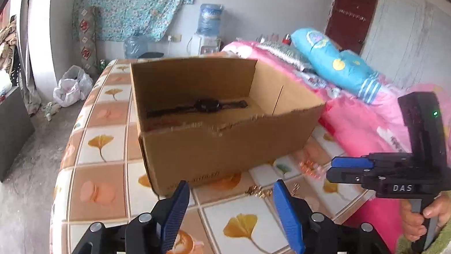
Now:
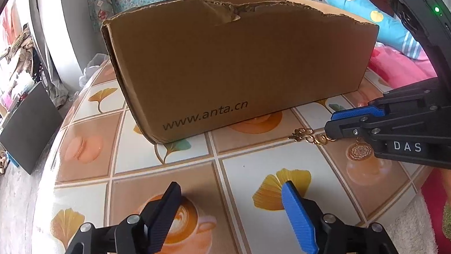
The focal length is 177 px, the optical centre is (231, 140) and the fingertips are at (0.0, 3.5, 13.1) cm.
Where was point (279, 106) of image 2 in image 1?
[240, 169]
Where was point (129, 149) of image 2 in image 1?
[139, 198]
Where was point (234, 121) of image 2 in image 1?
[210, 181]
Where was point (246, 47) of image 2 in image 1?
[223, 146]
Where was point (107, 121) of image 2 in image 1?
[113, 171]
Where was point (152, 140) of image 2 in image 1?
[156, 193]
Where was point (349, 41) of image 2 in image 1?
[297, 124]
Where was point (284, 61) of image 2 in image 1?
[246, 148]
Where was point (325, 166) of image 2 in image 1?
[267, 212]
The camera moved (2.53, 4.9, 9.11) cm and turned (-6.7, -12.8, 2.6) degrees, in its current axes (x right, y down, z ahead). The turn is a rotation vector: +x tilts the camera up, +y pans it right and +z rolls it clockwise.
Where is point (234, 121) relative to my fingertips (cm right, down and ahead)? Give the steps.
In image 1: (210, 181)
Lens distortion: small
Corrected for the turn = (210, 181) rotated by (6.7, 12.8, -2.6) degrees = (251, 160)
Parallax in y = 160 − 121 = 39 px
Pixels from centre = 160 − 140 = 20 px
Depth = (focal length × move down − pixels from centre × move ahead) / parallax = (177 × 4.9 − 20 × 9.11) / 39 = (867.3 − 182.2) / 39 = 685.1 / 39 = 17.6 cm
Right of the camera = (x − centre x) × depth / focal length = (234 − 231) × 17.6 / 177 = 0.3 cm
Down from the camera = (y − centre y) × depth / focal length = (121 − 140) × 17.6 / 177 = -1.9 cm
Offset = (right, down, depth) − fingertips = (0.3, -1.9, 17.6) − (0.0, 3.5, 13.1) = (0.3, -5.4, 4.5) cm
Is that point where the fingertips would close? no
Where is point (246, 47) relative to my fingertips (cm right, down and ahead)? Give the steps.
In image 1: (223, 146)
Lens distortion: too large to triangulate
Depth ≈ 11.5 cm
Right of the camera ≈ 1.0 cm
Down from the camera ≈ -6.7 cm
Offset = (right, down, depth) − fingertips = (1.0, -6.7, 11.5) − (0.0, 3.5, 13.1) = (1.0, -10.2, -1.6) cm
Is that point where the fingertips would close? no
